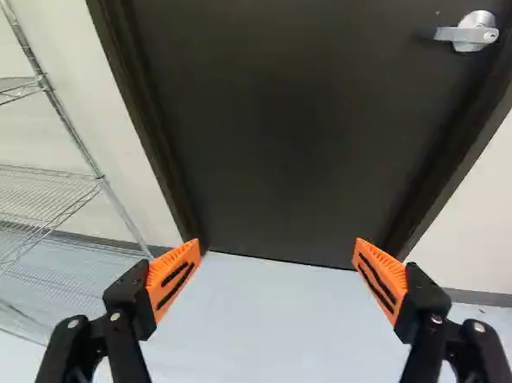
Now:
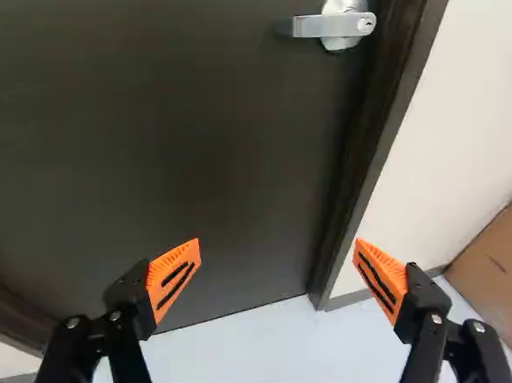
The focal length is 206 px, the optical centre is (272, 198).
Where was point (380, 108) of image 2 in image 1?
[491, 101]
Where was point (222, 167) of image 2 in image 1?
[343, 129]
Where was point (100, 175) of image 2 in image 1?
[267, 119]
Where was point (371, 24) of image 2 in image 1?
[495, 36]
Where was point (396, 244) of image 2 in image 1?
[478, 248]
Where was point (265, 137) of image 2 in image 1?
[383, 111]
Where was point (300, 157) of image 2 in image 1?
[406, 133]
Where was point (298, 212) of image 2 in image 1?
[388, 184]
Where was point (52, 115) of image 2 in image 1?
[260, 76]
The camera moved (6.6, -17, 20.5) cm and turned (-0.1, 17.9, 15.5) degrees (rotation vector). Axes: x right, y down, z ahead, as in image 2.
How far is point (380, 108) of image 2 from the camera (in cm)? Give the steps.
Match in image 1: (491, 101)
Lens distortion: too large to triangulate
Depth ≈ 39.5 cm
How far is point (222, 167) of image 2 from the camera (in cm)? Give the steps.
Match in image 1: (343, 129)
Lens distortion: small
Corrected for the turn = (343, 129) rotated by (0.1, -17.9, -15.5) degrees = (257, 124)
Disparity in y = 124 - 167 = -43 px
Pixels from centre = 124 - 198 = -74 px
Depth = (focal length × move down - pixels from centre × move ahead) / disparity = (206 × (-17) - (-74) × 20.5) / (-43) = (-3502 - (-1517)) / (-43) = -1985 / (-43) = 46.2 cm
